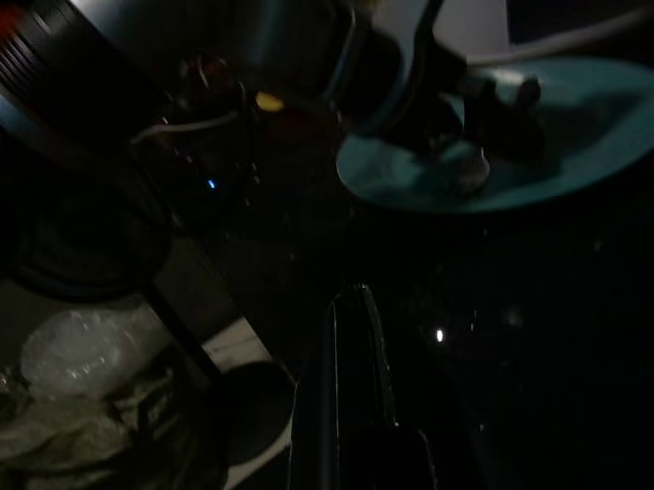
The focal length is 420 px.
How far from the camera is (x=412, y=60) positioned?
8.04 inches

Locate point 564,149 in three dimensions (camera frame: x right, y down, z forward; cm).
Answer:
(14.8, -5.4, 25.4)

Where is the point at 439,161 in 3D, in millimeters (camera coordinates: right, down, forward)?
(78, -52, 285)

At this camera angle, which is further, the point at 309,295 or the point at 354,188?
the point at 354,188

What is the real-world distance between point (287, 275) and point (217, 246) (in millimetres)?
87

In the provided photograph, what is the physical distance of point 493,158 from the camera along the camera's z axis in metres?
0.264

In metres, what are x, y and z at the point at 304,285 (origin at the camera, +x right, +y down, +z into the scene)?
(-0.014, 0.029, 0.250)

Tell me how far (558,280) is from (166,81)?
19.9 centimetres

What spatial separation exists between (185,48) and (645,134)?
0.247 m

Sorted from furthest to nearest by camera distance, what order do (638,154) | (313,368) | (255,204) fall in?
1. (255,204)
2. (638,154)
3. (313,368)

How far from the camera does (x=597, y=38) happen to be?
0.347 meters

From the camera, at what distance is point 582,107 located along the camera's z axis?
28.3cm

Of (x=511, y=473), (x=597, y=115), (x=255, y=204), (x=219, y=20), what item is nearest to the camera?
(x=511, y=473)

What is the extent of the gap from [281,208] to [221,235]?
0.054 m

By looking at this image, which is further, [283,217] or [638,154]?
[283,217]

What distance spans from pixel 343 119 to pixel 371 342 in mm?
172

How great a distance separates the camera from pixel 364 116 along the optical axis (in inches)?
8.58

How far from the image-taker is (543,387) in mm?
154

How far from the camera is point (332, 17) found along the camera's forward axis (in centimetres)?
18.8

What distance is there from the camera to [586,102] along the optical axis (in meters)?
0.286

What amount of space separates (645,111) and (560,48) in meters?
0.144

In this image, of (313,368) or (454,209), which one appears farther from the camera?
(454,209)

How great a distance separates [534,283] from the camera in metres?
0.190
